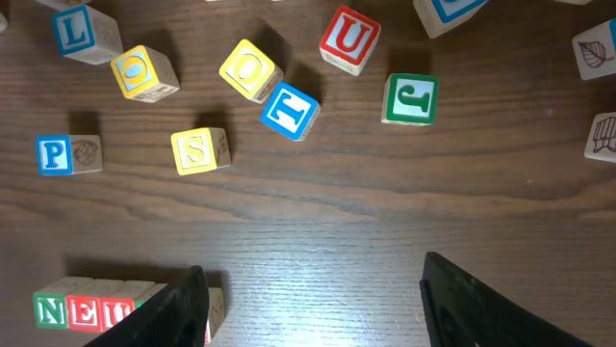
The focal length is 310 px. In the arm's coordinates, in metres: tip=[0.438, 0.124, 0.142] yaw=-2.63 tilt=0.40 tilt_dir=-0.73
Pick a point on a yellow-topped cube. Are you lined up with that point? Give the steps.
Yellow-topped cube: at (202, 154)
Going straight down, the gripper lands at: (331, 208)
Error right in the image ≈ -0.088 m
Error up in the image ≈ 0.041 m
Image right, in the arm's axes = (cos(yaw), sin(yaw)) = (cos(-2.63), sin(-2.63)) = (-0.872, -0.490)
Image up, in the arm's axes = (-sin(yaw), cos(yaw)) = (0.490, -0.872)
Move = error right · image right + error up · image up = -0.088 · (-0.872, -0.490) + 0.041 · (0.490, -0.872) = (0.097, 0.007) m
Goal = tip + move = (0.438, 0.124) + (0.097, 0.007) = (0.535, 0.131) m
Length of the move = √(0.097² + 0.007²) = 0.097 m
Lined up (within 0.02 m)? 0.097 ≥ 0.02, so no
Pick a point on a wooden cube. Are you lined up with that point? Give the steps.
Wooden cube: at (349, 40)
Going straight down, the gripper lands at: (331, 208)
Error right in the image ≈ 0.013 m
Error up in the image ≈ 0.114 m
Image right, in the arm's axes = (cos(yaw), sin(yaw)) = (cos(-2.63), sin(-2.63)) = (-0.872, -0.490)
Image up, in the arm's axes = (-sin(yaw), cos(yaw)) = (0.490, -0.872)
Move = error right · image right + error up · image up = 0.013 · (-0.872, -0.490) + 0.114 · (0.490, -0.872) = (0.045, -0.106) m
Goal = tip + move = (0.438, 0.124) + (0.045, -0.106) = (0.483, 0.018) m
Length of the move = √(0.045² + (-0.106)²) = 0.115 m
Lined up (within 0.02 m)? 0.115 ≥ 0.02, so no
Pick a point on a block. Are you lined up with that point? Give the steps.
Block: at (87, 30)
Going straight down, the gripper lands at: (331, 208)
Error right in the image ≈ -0.175 m
Error up in the image ≈ 0.129 m
Image right, in the arm's axes = (cos(yaw), sin(yaw)) = (cos(-2.63), sin(-2.63)) = (-0.872, -0.490)
Image up, in the arm's axes = (-sin(yaw), cos(yaw)) = (0.490, -0.872)
Move = error right · image right + error up · image up = -0.175 · (-0.872, -0.490) + 0.129 · (0.490, -0.872) = (0.216, -0.027) m
Goal = tip + move = (0.438, 0.124) + (0.216, -0.027) = (0.654, 0.097) m
Length of the move = √(0.216² + (-0.027)²) = 0.218 m
Lined up (within 0.02 m)? 0.218 ≥ 0.02, so no
